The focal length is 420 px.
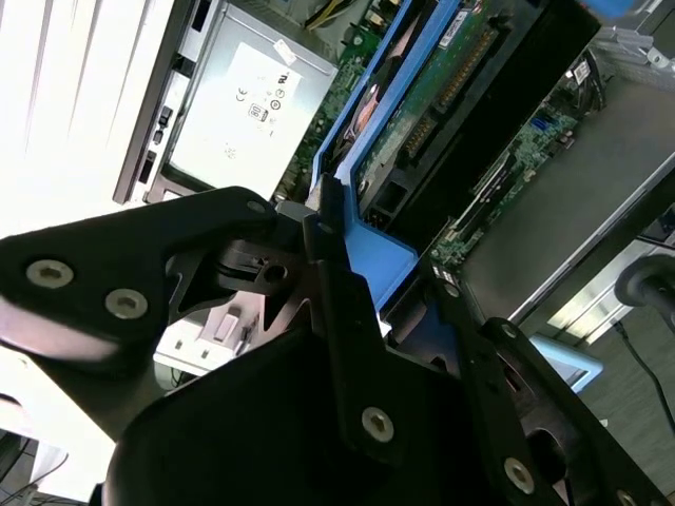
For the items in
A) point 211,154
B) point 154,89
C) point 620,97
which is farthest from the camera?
point 620,97

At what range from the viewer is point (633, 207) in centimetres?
30.8

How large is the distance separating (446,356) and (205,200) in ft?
0.226

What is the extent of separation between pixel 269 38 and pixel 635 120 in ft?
1.022

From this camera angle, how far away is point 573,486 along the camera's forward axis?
8.7 cm

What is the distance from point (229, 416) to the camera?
0.202 ft

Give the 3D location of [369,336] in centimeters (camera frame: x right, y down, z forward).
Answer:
(0.7, 1.7, 8.1)

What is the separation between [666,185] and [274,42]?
0.291 m

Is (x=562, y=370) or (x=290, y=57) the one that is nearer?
(x=290, y=57)

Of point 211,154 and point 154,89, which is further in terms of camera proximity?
point 211,154

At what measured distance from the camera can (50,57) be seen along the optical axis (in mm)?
402

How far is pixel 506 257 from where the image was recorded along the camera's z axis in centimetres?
42.6

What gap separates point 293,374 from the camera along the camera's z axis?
74 mm

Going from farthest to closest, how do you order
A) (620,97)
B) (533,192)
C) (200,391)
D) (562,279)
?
1. (533,192)
2. (620,97)
3. (562,279)
4. (200,391)

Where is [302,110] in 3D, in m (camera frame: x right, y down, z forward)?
(-0.023, -0.094, 0.280)

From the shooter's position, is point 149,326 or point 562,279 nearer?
point 149,326

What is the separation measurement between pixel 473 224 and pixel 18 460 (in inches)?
91.53

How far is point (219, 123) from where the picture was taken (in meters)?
0.283

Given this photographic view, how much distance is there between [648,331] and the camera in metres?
1.739

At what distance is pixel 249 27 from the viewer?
25.3 centimetres

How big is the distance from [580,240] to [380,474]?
332 mm

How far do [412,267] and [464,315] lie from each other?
2.9 cm

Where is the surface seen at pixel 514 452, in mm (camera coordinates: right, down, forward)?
(31, 36, 73)
